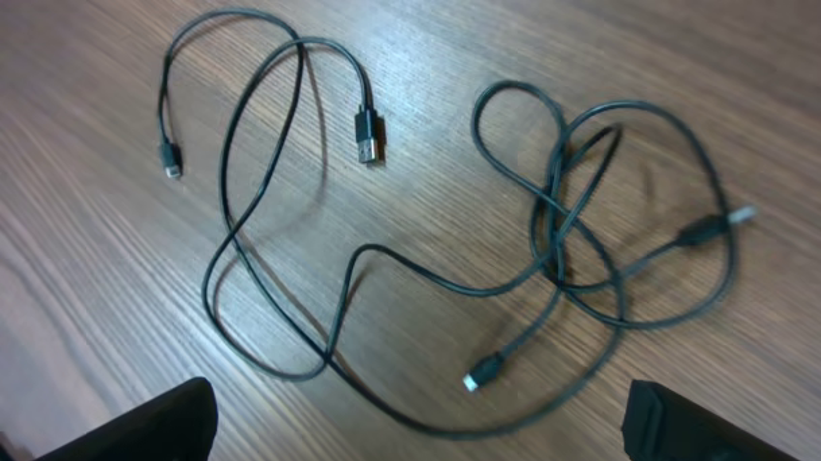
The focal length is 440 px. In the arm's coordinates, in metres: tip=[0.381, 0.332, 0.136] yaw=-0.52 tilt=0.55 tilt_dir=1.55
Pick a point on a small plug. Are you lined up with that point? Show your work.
Small plug: pixel (483, 372)
Where the gripper would land: (505, 320)
Error right in the image ≈ -0.011 m
Error up in the image ≈ -0.027 m
Image right, in the arm's axes = (cos(yaw), sin(yaw)) = (cos(-0.52), sin(-0.52)) = (0.868, -0.497)
Image up, in the arm's axes = (-sin(yaw), cos(yaw)) = (0.497, 0.868)
Move = error right × image right + error up × image up = -0.011 × (0.868, -0.497) + (-0.027) × (0.497, 0.868) = (-0.023, -0.018) m
Target = tip + move = (0.381, 0.332) + (-0.023, -0.018) = (0.358, 0.314) m
Length of the move = √((-0.023)² + (-0.018)²) = 0.029 m
Lined up (within 0.02 m)? 0.029 ≥ 0.02, so no
